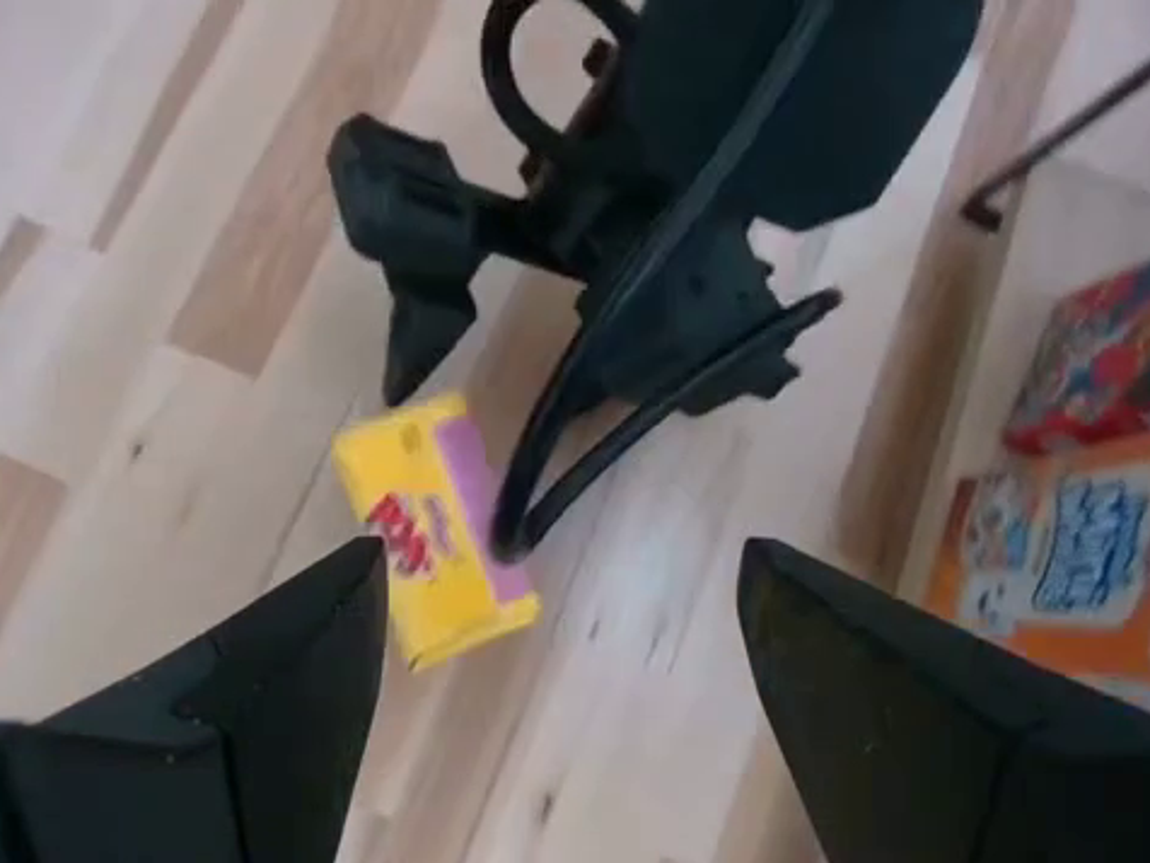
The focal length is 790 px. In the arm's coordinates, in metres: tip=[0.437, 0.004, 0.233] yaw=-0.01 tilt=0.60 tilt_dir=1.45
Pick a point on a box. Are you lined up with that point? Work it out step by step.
Box: pixel (1100, 540)
Going straight down, the gripper lands at: (471, 611)
Gap right in the image ≈ 0.179 m
Gap up in the image ≈ 0.019 m
Image right, in the arm's axes = (cos(yaw), sin(yaw)) = (cos(-0.01), sin(-0.01)) = (1.000, -0.010)
Image up, in the arm's axes = (-sin(yaw), cos(yaw)) = (0.010, 1.000)
Move = gap right · image right + gap up · image up = 0.179 · (1.000, -0.010) + 0.019 · (0.010, 1.000) = (0.179, 0.017) m
Target = tip + move = (0.437, 0.004) + (0.179, 0.017) = (0.616, 0.021) m
Distance to move = √(0.179² + 0.017²) = 0.180 m
Lined up (within 0.02 m)? 0.180 ≥ 0.02, so no
